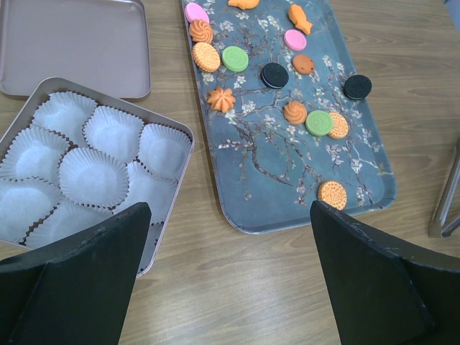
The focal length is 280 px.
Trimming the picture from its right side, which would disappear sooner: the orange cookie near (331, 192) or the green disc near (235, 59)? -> The orange cookie
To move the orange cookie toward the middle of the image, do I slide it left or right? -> Left
